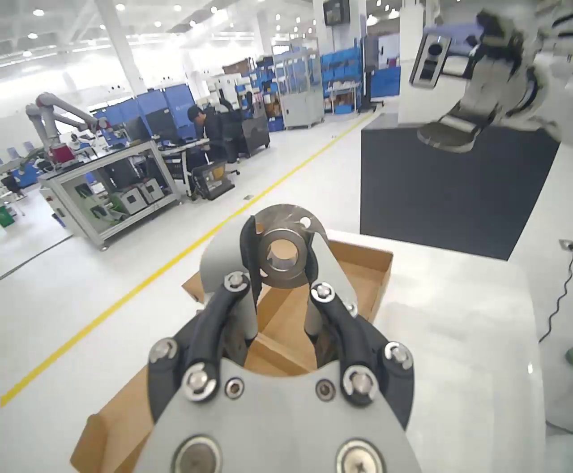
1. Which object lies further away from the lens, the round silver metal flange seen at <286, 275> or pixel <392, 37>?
Farther: pixel <392, 37>
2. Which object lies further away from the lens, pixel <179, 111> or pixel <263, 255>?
Farther: pixel <179, 111>
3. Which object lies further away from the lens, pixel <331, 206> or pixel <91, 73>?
Farther: pixel <91, 73>
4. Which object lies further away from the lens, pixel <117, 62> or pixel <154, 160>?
Farther: pixel <117, 62>
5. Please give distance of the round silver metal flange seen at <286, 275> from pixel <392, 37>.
7.58m
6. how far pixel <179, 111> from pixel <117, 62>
Roughly 2.23m in a straight line.
